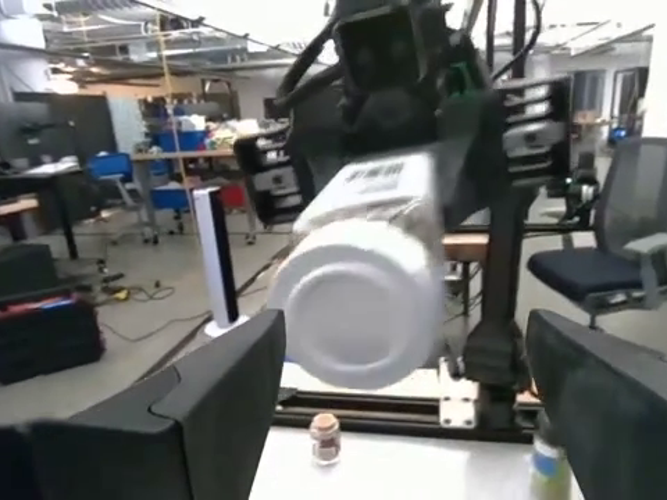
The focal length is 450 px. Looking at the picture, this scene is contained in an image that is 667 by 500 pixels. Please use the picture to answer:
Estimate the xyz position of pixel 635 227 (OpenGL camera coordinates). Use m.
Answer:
(1.320, 0.101, -1.854)

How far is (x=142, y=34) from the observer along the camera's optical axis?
198.95 inches

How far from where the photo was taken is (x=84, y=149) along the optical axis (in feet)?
14.72

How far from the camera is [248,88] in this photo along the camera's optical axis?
5.25m

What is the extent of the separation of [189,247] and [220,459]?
4.97m

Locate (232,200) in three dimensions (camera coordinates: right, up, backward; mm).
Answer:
(-1096, 541, -5060)

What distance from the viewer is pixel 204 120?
4.96 m

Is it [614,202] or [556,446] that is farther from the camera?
[614,202]

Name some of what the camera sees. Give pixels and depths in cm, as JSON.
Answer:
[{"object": "white cap", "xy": [360, 313], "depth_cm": 10.8}]

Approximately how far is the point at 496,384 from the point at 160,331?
280.2 centimetres

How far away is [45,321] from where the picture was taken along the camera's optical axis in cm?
258.6

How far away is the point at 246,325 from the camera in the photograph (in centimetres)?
9.5

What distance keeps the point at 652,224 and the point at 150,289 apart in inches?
136.41

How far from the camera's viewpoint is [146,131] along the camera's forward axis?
505.8 cm

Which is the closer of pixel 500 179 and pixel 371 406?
pixel 500 179

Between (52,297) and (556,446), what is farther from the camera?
(52,297)

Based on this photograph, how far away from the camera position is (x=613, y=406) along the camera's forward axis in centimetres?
7.0

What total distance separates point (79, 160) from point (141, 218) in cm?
122.8
